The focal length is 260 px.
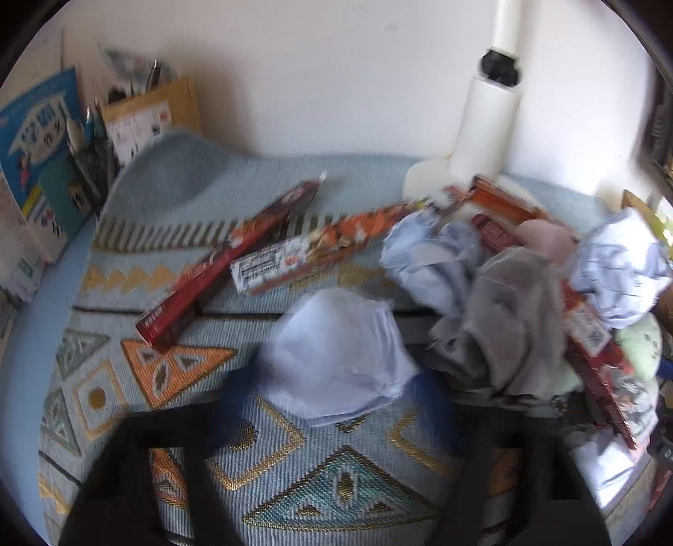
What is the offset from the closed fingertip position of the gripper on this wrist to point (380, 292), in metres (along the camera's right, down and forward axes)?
(0.028, -0.028, 0.018)

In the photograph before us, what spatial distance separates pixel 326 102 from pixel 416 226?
7.13 inches

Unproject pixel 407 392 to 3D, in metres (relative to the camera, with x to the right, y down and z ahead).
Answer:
(0.035, 0.053, 0.112)

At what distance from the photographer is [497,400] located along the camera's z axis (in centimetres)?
8.1

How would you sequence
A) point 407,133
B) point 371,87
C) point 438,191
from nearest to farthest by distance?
1. point 438,191
2. point 371,87
3. point 407,133

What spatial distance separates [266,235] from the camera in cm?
16.3

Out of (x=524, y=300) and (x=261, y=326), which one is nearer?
(x=524, y=300)

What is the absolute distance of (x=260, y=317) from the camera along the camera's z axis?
0.454ft

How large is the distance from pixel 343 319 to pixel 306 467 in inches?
2.69

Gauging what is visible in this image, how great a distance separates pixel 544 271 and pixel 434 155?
0.767ft

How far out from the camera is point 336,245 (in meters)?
0.140

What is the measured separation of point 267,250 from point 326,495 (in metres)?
0.128

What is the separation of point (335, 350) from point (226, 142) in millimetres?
261

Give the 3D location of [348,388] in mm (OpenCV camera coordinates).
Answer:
(6, 43, 97)

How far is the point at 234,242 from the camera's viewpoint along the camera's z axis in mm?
150

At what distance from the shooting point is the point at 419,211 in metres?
0.127

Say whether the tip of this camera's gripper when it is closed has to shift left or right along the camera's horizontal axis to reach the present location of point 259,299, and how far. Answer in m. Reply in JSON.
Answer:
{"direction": "left", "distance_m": 0.042}

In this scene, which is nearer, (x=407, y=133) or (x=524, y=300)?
(x=524, y=300)

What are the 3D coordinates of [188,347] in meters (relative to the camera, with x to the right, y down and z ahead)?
(-0.081, 0.038, 0.125)

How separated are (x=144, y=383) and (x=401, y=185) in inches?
9.88

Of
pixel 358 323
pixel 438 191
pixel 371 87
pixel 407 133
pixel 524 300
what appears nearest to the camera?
pixel 524 300

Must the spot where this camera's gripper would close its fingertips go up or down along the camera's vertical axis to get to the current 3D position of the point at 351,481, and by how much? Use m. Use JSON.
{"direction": "down", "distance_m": 0.052}

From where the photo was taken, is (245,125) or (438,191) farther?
(245,125)

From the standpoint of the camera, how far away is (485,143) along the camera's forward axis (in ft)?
0.550

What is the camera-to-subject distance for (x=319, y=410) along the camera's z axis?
0.315 ft

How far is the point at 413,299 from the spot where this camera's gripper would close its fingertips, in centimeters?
5.4

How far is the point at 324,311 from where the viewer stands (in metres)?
0.103
